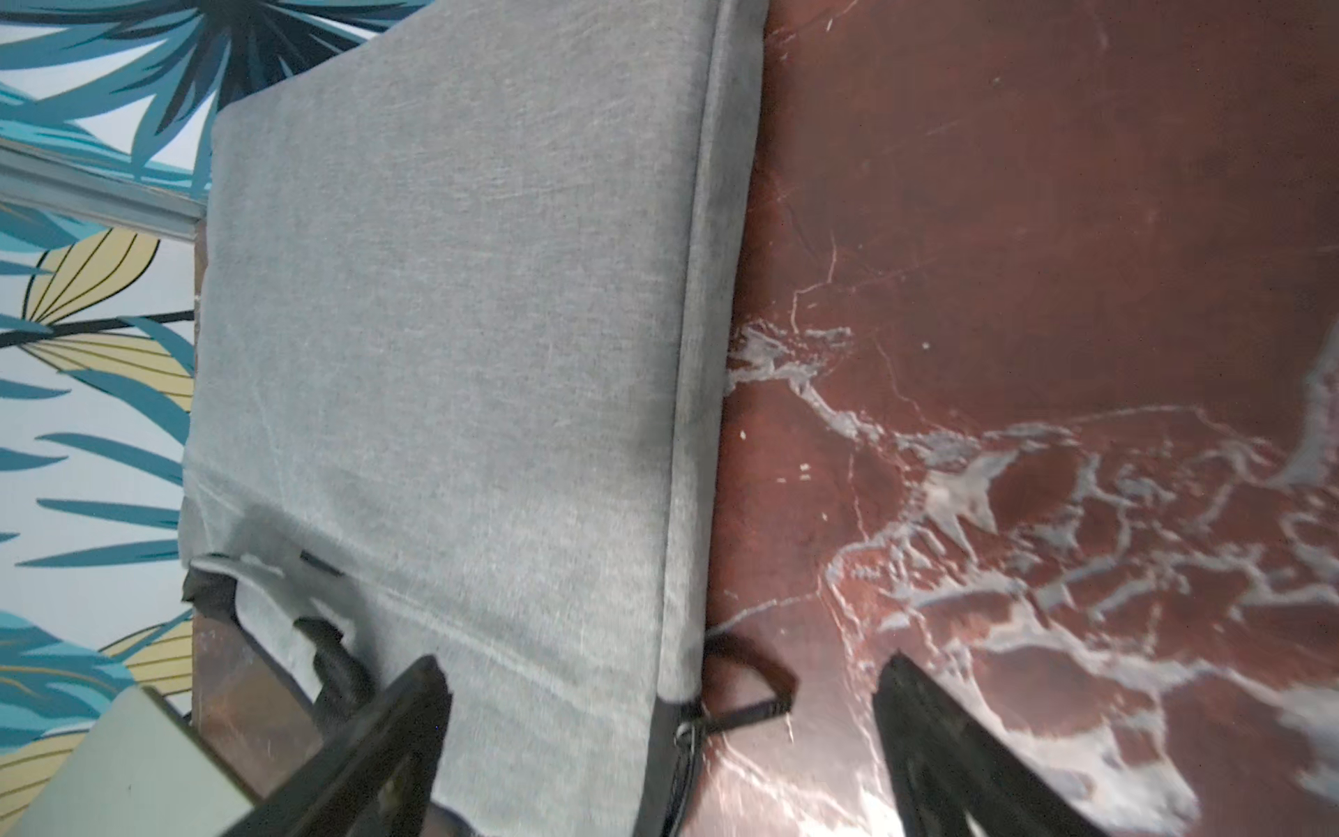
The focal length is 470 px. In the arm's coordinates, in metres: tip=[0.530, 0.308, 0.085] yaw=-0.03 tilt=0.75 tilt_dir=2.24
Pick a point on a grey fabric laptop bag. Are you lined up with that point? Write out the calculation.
Grey fabric laptop bag: pixel (476, 199)
Where the gripper would land if it went straight down: (764, 601)
Error right in the image ≈ -0.094 m
Error up in the image ≈ 0.130 m
Image right, in the arm's axes = (cos(yaw), sin(yaw)) = (cos(-0.03), sin(-0.03)) = (1.000, -0.030)
Image up, in the arm's axes = (-sin(yaw), cos(yaw)) = (0.030, 1.000)
Move = error right · image right + error up · image up = -0.094 · (1.000, -0.030) + 0.130 · (0.030, 1.000) = (-0.090, 0.133) m
Target = tip + move = (0.530, 0.308) + (-0.090, 0.133) = (0.440, 0.441) m
Distance to move = √((-0.090)² + 0.133²) = 0.161 m
Lined up (within 0.02 m)? 0.161 ≥ 0.02, so no
